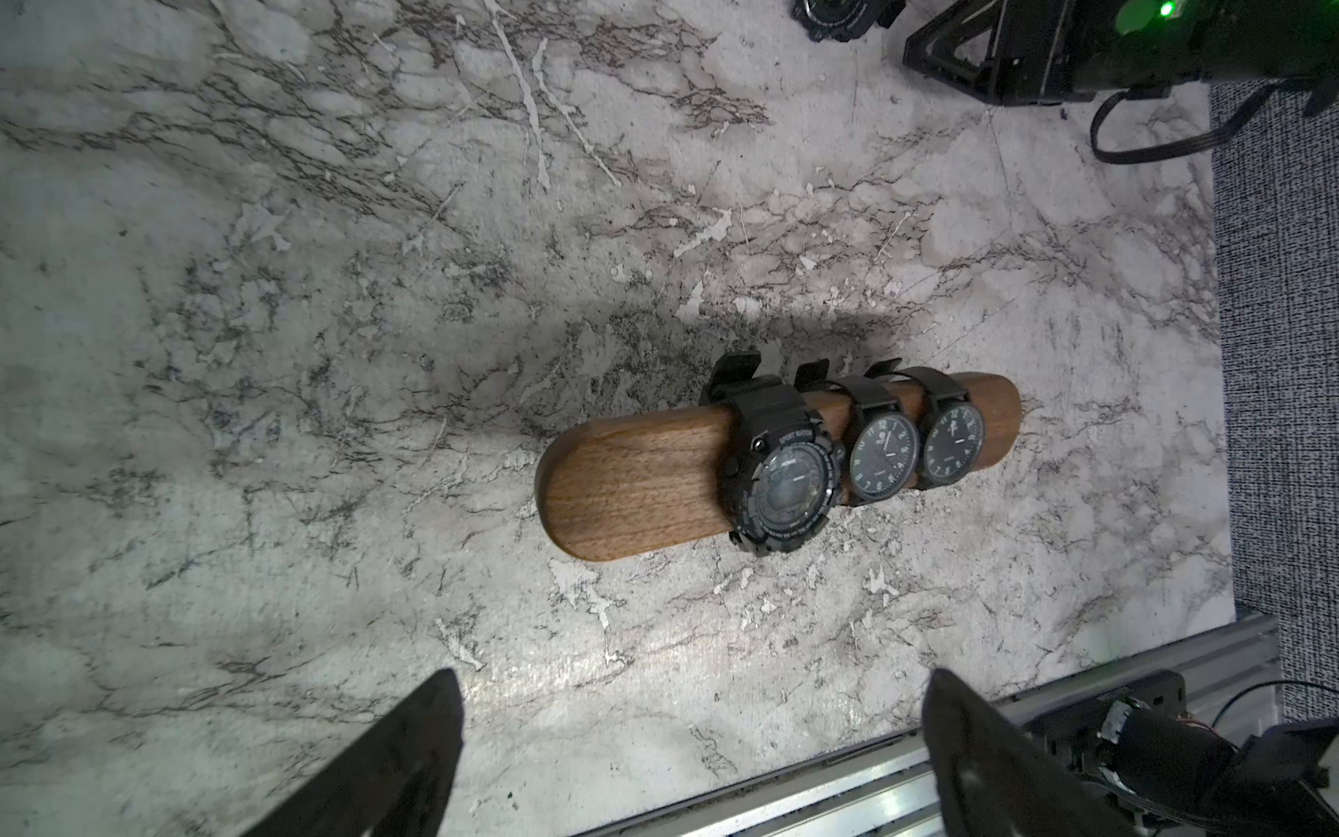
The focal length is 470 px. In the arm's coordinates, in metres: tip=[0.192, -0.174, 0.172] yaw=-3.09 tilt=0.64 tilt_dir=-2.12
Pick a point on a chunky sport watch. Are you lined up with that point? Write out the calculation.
Chunky sport watch: pixel (786, 486)
Where the gripper would land if it went straight down: (563, 544)
Gap right in the picture: about 0.071 m
Gap up in the picture: about 0.032 m
Picture right, in the arm's axes = (cos(yaw), sin(yaw)) = (cos(-3.09), sin(-3.09)) = (-0.999, -0.052)
Picture up, in the arm's axes = (-sin(yaw), cos(yaw)) = (0.052, -0.999)
Move = gap right * picture right + gap up * picture up = 0.071 * (-0.999, -0.052) + 0.032 * (0.052, -0.999) = (-0.069, -0.036) m
Goal = tip + move = (0.192, -0.174) + (-0.069, -0.036) = (0.123, -0.210) m
Distance to move = sqrt((-0.069)^2 + (-0.036)^2) = 0.078 m
Lined up (within 0.02 m)? 0.078 >= 0.02, so no
